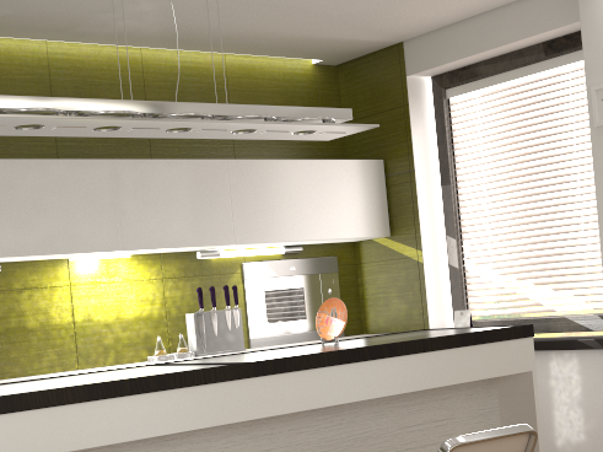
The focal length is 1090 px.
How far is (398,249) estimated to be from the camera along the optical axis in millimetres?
6119

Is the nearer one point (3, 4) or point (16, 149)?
point (3, 4)

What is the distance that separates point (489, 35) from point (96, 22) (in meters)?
1.94

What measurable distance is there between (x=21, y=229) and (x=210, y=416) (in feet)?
5.49

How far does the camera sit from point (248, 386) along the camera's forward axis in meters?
3.66

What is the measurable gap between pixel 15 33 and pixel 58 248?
3.36 feet

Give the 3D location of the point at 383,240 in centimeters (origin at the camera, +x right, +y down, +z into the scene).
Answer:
(47, 8, 621)

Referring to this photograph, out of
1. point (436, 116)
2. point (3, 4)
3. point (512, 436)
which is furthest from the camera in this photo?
point (436, 116)

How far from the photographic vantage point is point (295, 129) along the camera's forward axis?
168 inches

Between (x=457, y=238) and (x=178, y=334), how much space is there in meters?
1.61

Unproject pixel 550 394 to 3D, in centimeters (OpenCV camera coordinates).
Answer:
(122, 83, 529)

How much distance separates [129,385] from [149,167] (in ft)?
6.62

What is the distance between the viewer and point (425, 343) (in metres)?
4.18

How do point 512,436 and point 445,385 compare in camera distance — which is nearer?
point 512,436

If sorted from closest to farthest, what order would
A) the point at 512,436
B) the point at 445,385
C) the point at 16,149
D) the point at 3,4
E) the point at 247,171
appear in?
the point at 512,436 < the point at 445,385 < the point at 3,4 < the point at 16,149 < the point at 247,171

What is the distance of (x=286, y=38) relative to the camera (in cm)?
570

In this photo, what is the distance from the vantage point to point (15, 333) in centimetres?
508

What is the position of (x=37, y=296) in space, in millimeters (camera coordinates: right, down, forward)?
(-1258, 337, 5166)

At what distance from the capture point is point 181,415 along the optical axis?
3491mm

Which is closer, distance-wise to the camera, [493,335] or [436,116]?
[493,335]

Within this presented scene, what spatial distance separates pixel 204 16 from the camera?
16.8ft

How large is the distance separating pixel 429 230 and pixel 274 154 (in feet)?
3.14

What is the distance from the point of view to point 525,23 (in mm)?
5374
